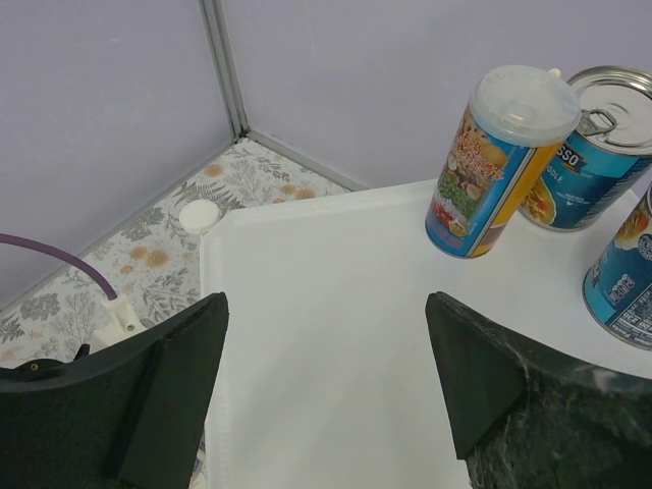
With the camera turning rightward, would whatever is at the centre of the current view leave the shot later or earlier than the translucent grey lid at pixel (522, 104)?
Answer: earlier
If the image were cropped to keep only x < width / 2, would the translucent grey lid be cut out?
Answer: yes
